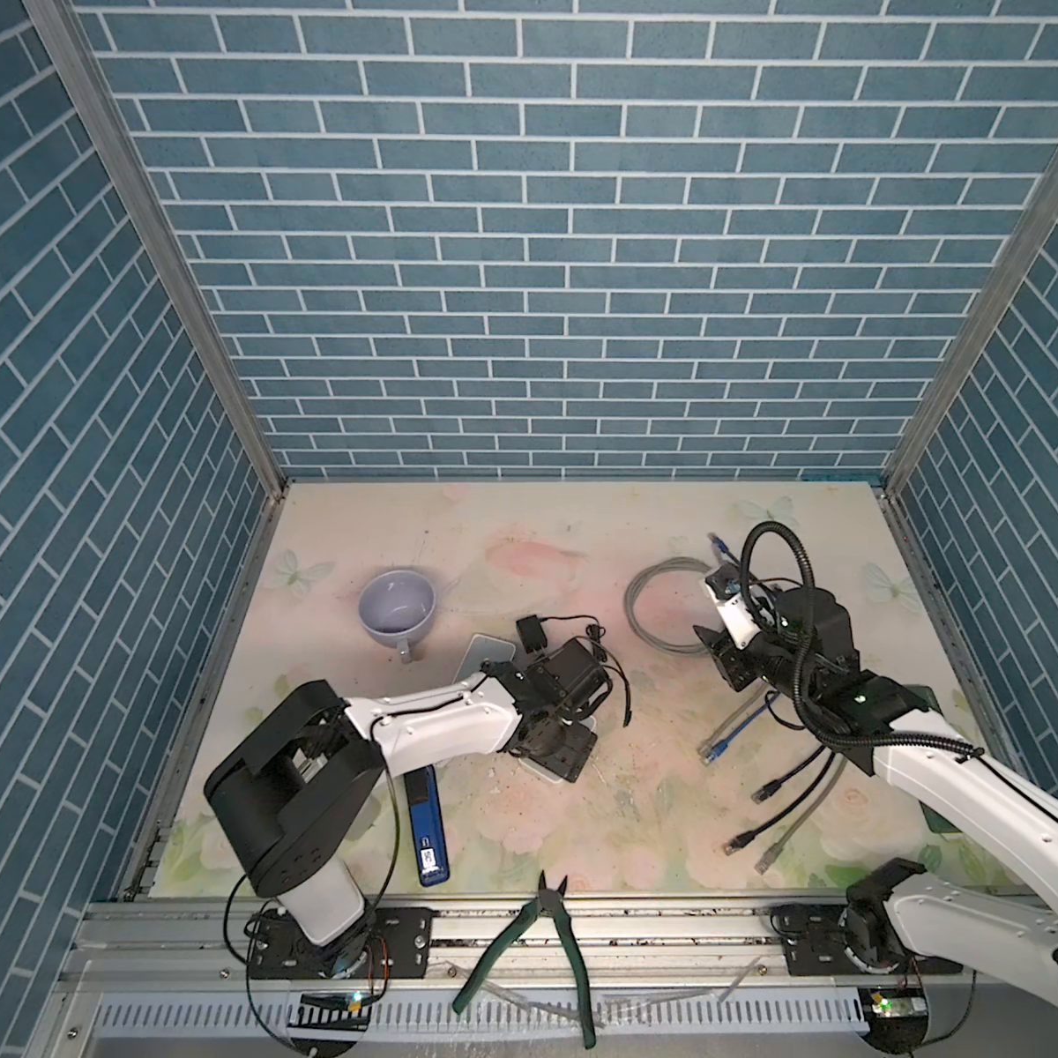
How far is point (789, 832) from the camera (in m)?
0.83
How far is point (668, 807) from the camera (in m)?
0.86
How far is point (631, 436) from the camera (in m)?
1.20
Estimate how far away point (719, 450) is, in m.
1.23
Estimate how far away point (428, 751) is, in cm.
54.3
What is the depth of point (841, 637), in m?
0.62
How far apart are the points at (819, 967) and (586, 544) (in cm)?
68.2
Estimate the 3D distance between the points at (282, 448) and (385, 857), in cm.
76.2
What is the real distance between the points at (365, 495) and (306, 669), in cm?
37.6
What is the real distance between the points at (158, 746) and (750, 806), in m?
0.82
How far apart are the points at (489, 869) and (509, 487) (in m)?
0.67
